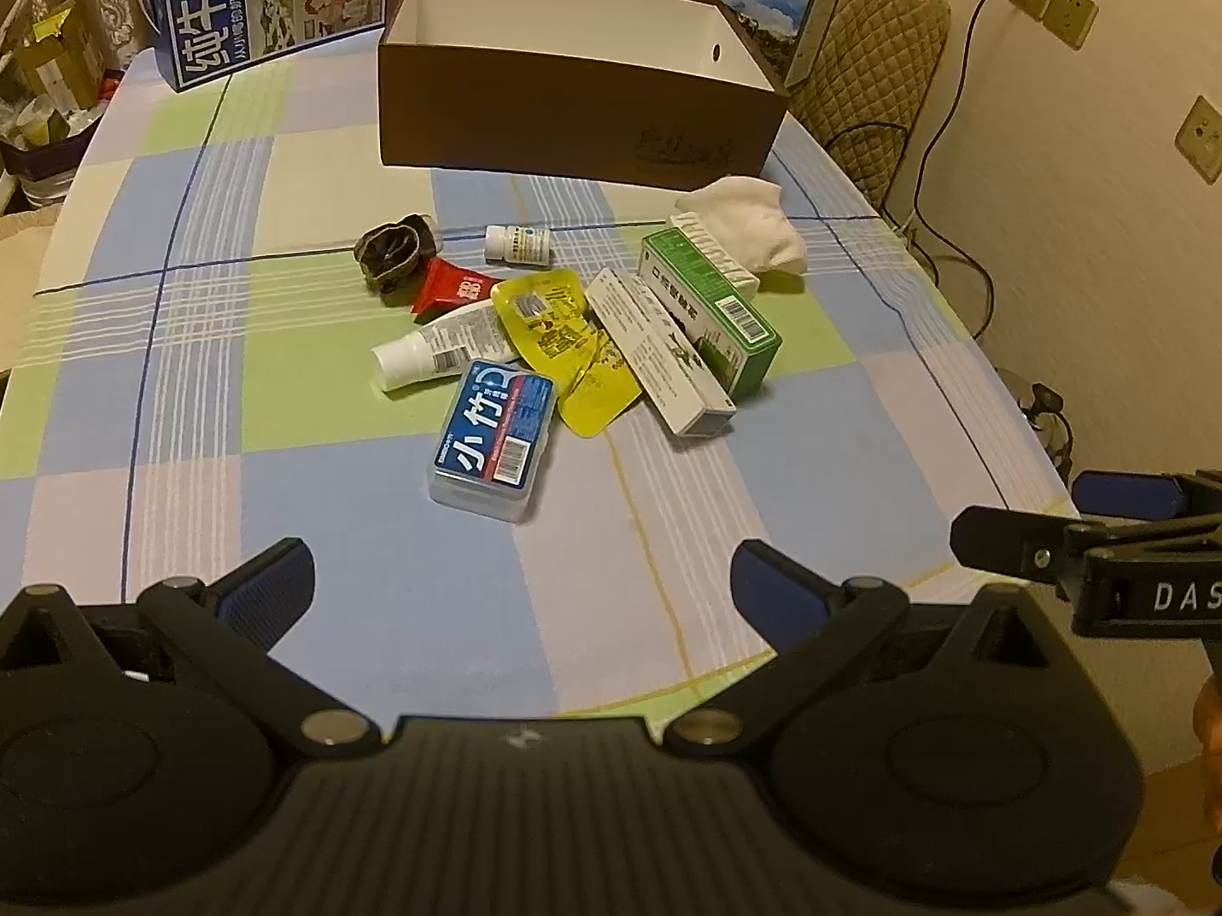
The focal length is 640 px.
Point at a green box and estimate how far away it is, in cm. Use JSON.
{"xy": [715, 306], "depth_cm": 38.6}
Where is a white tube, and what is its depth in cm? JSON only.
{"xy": [437, 351], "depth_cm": 38.4}
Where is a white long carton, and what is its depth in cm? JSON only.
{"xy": [659, 353], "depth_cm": 38.6}
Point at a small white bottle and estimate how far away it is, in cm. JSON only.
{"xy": [518, 244], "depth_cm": 45.6}
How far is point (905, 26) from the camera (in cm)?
79.5
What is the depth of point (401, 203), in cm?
49.9
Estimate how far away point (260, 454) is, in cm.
35.5
